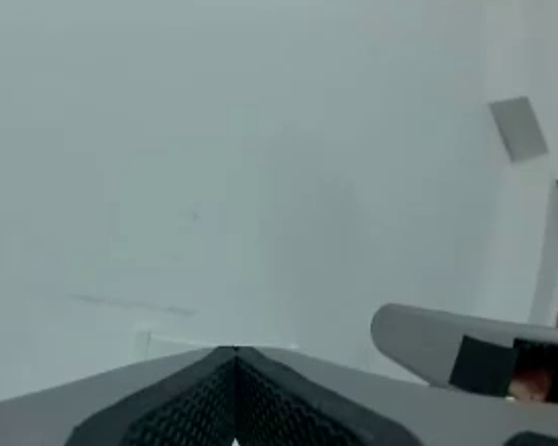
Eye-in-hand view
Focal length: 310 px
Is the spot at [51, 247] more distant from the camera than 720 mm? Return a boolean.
False
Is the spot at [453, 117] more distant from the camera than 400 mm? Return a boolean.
True
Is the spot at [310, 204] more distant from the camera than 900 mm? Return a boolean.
False
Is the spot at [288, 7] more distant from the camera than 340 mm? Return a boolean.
True
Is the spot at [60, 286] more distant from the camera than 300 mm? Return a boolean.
True
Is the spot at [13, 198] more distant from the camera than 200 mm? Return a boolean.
True
